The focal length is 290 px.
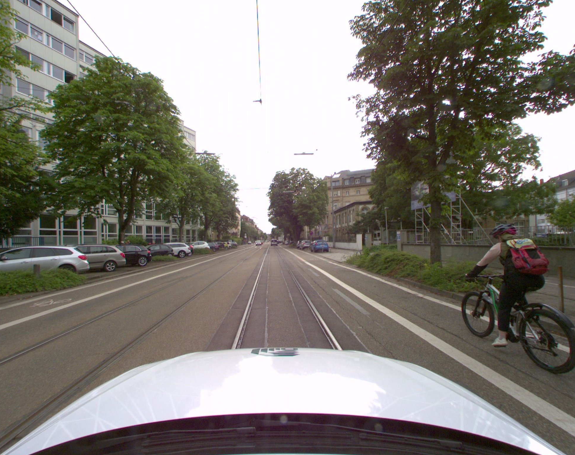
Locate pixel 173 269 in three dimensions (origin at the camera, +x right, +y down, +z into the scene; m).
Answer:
(-6.37, 2.34, 15.58)

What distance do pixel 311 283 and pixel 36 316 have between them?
294 inches

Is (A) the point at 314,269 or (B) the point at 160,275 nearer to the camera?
(B) the point at 160,275

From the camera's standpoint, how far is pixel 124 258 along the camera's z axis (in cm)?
1547

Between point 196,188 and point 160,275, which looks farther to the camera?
point 196,188

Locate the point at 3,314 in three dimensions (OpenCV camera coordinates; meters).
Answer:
(-6.50, 1.96, 6.10)

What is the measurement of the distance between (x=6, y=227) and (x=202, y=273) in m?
11.9

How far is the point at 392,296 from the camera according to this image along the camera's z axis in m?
7.81

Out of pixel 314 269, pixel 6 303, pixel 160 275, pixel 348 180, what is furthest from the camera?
pixel 348 180

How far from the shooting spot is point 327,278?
36.5 ft

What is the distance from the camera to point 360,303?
6.80m

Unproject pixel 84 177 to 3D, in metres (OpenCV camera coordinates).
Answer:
(-13.77, -3.35, 18.73)

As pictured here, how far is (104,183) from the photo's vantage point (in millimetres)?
16678

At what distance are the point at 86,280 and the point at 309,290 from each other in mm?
9443

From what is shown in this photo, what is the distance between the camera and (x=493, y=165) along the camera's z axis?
29.1m

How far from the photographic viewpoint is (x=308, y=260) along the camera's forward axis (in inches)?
821

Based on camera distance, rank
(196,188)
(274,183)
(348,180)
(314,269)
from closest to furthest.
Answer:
(314,269), (196,188), (274,183), (348,180)

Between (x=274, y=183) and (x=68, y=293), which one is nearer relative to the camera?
(x=68, y=293)

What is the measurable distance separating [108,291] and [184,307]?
3.96 m

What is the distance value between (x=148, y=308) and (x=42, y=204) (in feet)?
45.0

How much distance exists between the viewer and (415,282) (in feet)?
32.8

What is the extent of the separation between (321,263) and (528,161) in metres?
26.4

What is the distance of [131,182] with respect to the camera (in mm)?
19083
